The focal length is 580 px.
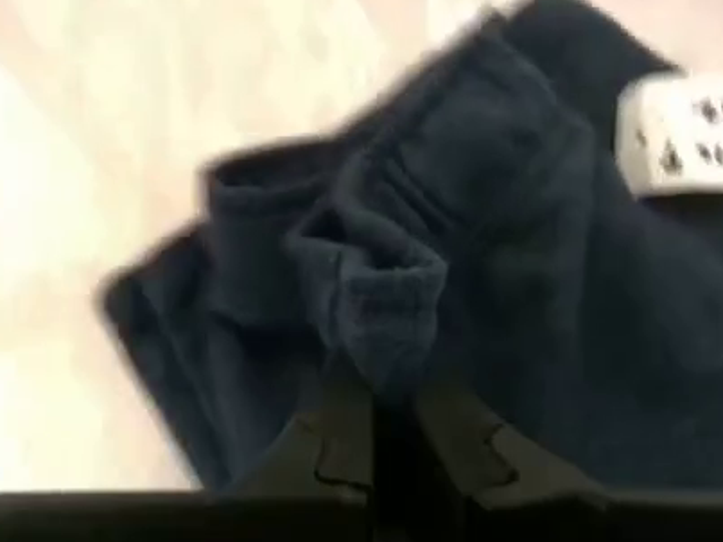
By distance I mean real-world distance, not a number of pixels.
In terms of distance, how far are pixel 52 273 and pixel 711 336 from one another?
0.728 feet

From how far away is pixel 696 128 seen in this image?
183mm

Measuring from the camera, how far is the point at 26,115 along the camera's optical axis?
0.26 metres

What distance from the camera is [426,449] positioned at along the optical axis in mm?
73

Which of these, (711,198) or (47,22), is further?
(47,22)

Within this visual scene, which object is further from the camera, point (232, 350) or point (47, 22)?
point (47, 22)

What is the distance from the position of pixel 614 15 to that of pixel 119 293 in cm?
21.8

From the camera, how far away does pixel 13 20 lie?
28.2 cm

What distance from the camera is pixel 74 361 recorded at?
20.4 centimetres

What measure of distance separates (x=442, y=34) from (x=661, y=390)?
0.533ft

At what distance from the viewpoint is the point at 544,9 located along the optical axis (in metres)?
0.21

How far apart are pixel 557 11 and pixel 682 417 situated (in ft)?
0.48

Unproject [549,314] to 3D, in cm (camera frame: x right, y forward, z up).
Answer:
(4.9, 15.4, -1.1)

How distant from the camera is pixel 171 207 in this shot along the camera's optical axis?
22.5 centimetres

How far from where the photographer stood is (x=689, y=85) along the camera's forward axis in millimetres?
189

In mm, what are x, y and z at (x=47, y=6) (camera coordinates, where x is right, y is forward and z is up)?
(-159, 283, 134)

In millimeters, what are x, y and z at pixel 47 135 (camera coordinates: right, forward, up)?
(-140, 249, 61)

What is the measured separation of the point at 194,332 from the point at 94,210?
8.6 centimetres

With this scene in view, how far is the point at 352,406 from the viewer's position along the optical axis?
0.08 metres
